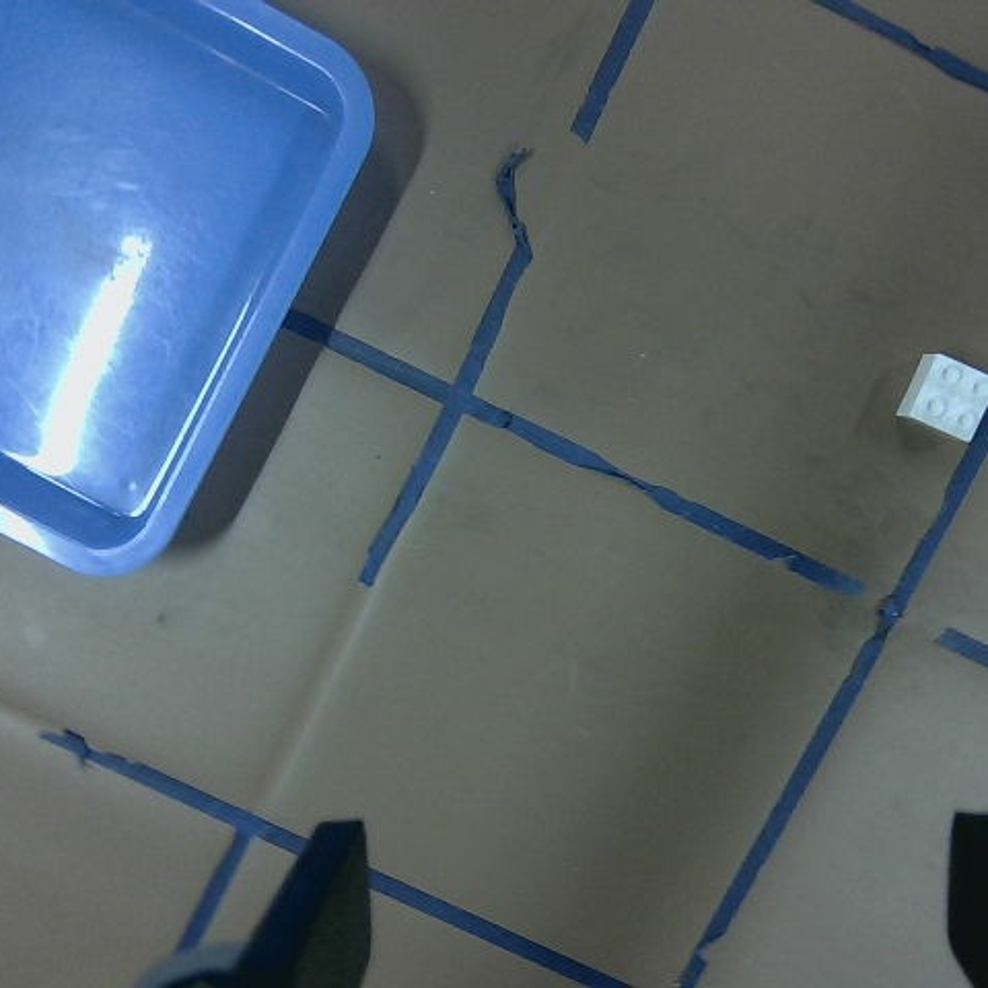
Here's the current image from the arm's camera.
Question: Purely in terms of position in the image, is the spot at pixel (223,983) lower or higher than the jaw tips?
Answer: lower

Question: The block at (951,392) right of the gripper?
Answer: yes

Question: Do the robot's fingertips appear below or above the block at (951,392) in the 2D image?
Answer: below

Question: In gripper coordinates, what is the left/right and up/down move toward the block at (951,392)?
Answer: right by 158 millimeters and up by 79 millimeters

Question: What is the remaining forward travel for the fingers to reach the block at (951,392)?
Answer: 289 millimeters

